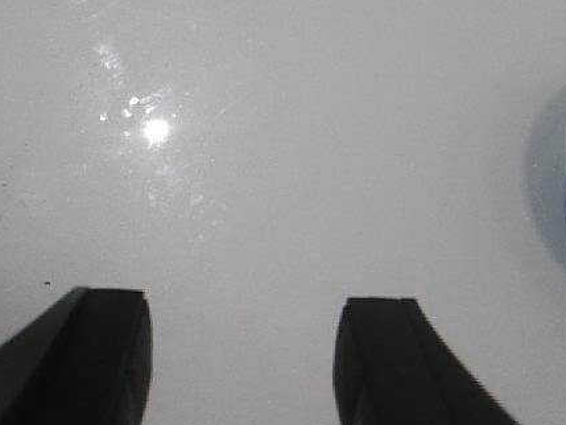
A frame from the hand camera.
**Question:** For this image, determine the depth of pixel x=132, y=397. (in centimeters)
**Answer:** 10.0 centimeters

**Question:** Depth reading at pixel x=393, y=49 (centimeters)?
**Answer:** 43.8 centimeters

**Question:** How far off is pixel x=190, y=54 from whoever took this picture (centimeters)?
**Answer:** 43.2 centimeters

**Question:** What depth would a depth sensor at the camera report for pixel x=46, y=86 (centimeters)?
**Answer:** 41.8 centimeters

